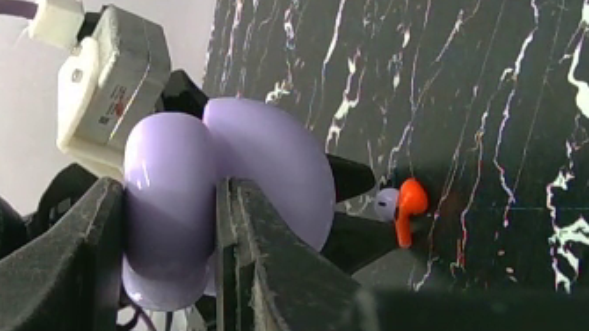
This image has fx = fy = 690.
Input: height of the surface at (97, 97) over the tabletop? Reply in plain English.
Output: Measured up from the tabletop, the surface at (97, 97) is at 16 centimeters.
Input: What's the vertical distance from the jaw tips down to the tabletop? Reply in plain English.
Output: To bring its tips level with the tabletop, the hand must descend 15 centimeters.
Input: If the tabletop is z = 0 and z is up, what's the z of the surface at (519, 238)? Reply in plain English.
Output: Relative to the tabletop, the height of the surface at (519, 238) is 0 centimeters.
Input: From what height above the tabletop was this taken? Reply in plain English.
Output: The camera is 18 centimeters above the tabletop.
